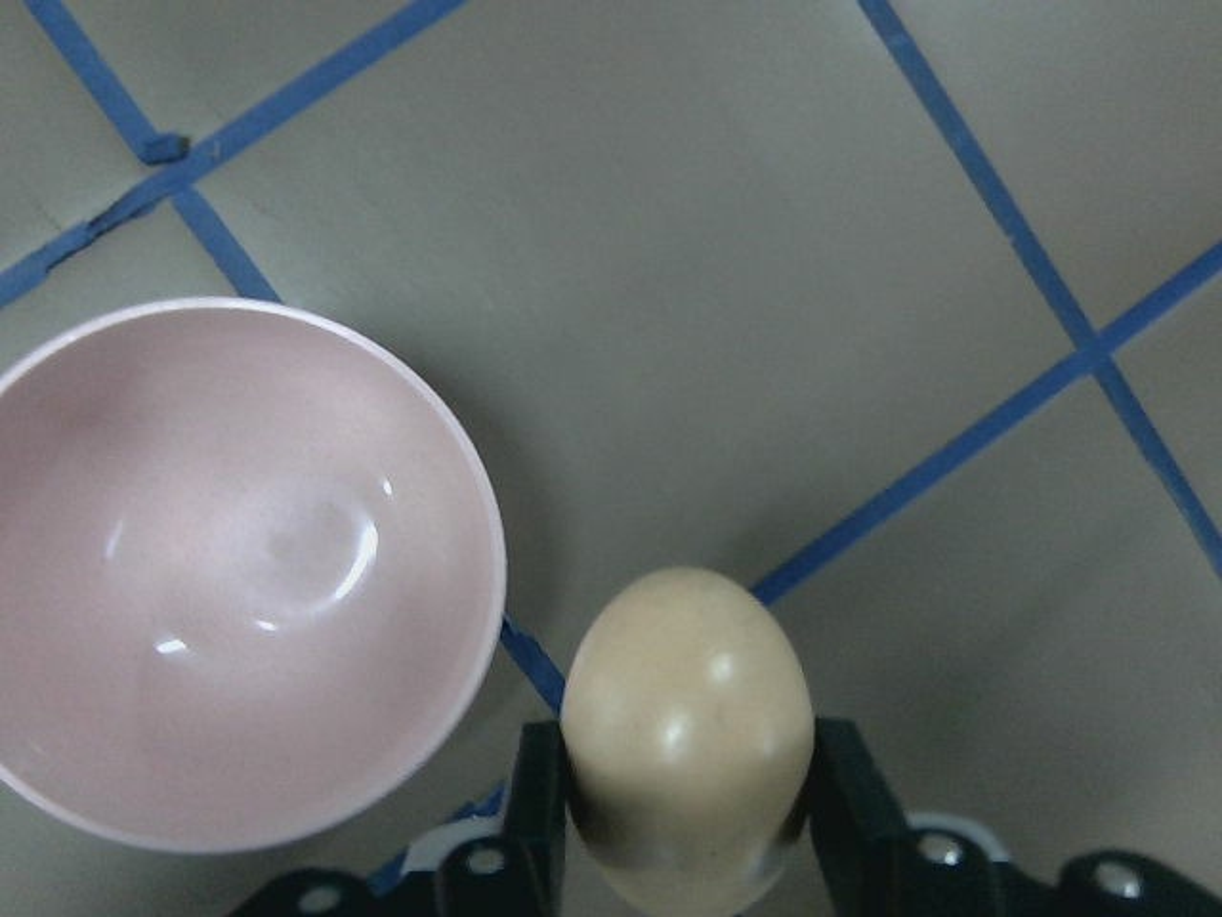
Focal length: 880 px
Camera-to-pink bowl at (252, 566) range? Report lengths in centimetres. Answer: 29.1 cm
